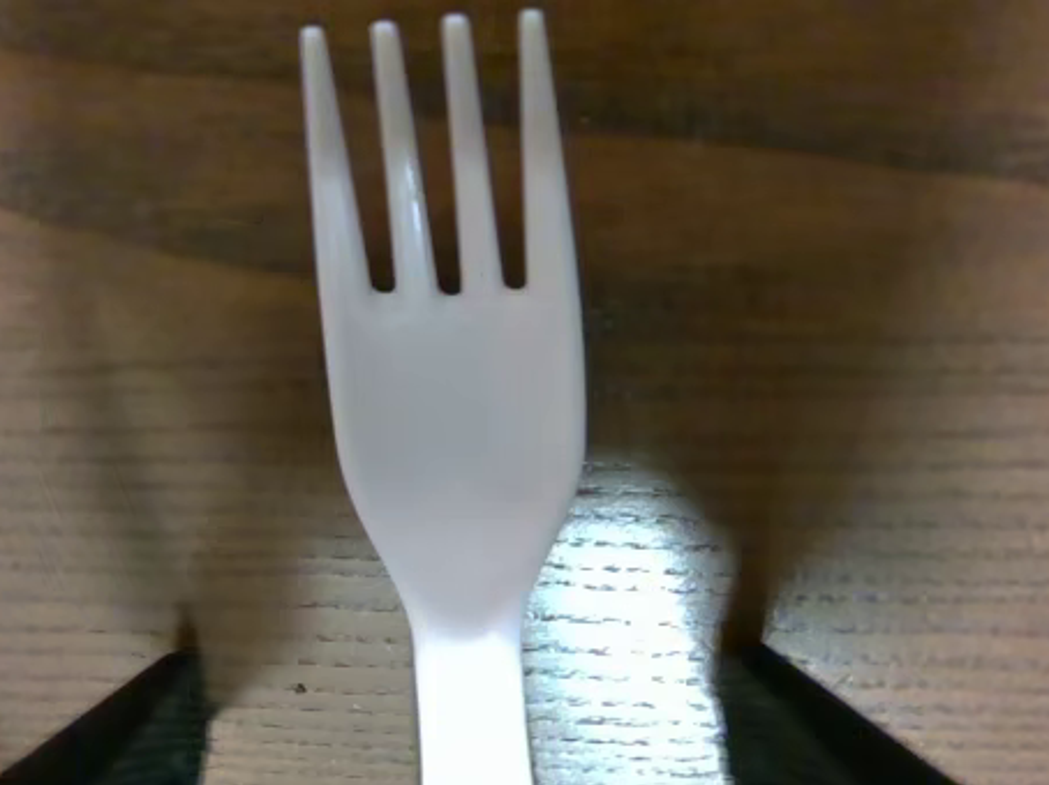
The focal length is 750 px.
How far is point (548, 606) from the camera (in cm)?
9.2
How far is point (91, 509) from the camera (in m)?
0.088
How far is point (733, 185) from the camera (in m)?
0.070
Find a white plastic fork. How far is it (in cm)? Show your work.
Location: (454, 368)
Edge pixels: (336, 437), (582, 413)
Size in the image = √((582 - 336)² + (437 - 413)²) = 247 px
True size ≈ 2.6 cm
Depth = focal length · true size / size in the image = 750 · 2.6 / 247 = 7.9 cm
